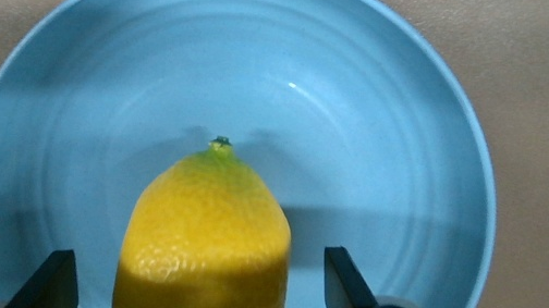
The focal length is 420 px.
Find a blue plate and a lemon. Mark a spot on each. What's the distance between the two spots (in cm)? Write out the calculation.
Blue plate: at (227, 46), depth ~ 16.4 cm
Lemon: at (206, 250), depth ~ 12.4 cm
Offset across the image ~ 6.6 cm
Depth offset = 16.4 - 12.4 = 4.0 cm
Distance = sqrt(offset across the image**2 + depth offset**2) = sqrt(6.6**2 + 4.0**2) = 7.7 cm
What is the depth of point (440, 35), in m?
0.164
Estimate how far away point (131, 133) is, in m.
0.175
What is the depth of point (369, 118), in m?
0.164
